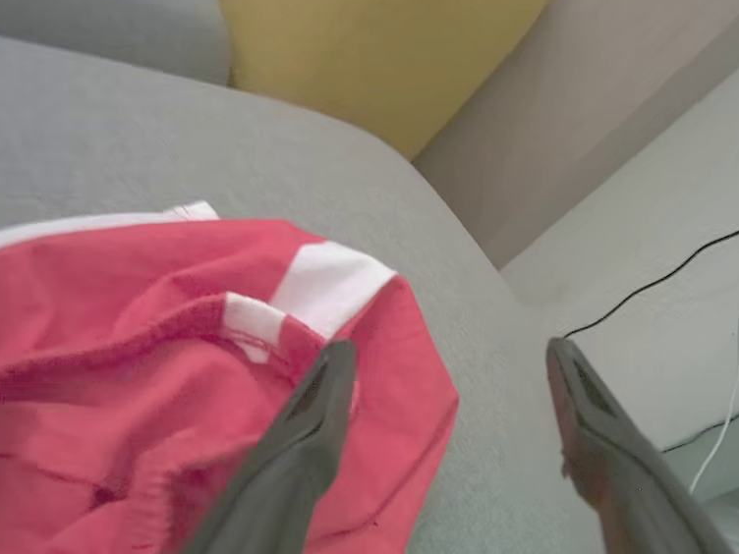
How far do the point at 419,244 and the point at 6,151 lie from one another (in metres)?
0.303

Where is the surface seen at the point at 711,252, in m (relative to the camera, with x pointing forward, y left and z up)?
(0.780, -0.613, 0.047)

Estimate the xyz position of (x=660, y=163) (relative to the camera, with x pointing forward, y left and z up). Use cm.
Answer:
(81.7, -52.8, 21.0)

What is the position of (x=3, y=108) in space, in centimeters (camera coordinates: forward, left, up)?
(24.8, 16.6, 7.7)

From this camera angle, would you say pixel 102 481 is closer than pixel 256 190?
Yes

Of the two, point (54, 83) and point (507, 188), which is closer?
point (54, 83)

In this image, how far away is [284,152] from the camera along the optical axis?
402 mm

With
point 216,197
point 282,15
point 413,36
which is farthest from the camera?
point 413,36

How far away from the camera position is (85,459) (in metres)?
0.137

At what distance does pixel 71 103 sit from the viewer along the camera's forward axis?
28.1 centimetres

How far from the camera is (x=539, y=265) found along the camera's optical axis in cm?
93.3

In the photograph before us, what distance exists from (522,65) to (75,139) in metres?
0.617

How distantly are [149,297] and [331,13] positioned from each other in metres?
0.476

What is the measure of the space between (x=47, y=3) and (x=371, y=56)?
32.0cm

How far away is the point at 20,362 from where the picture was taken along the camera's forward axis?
0.144 metres

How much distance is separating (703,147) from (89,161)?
0.901m

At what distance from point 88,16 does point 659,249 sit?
34.73 inches

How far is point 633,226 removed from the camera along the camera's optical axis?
85.5 centimetres

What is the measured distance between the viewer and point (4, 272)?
0.509 ft

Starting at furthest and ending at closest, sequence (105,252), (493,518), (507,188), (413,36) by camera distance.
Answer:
1. (507,188)
2. (413,36)
3. (493,518)
4. (105,252)

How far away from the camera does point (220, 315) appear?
0.162 metres

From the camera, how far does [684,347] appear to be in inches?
32.22

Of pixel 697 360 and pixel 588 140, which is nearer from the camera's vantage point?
pixel 588 140
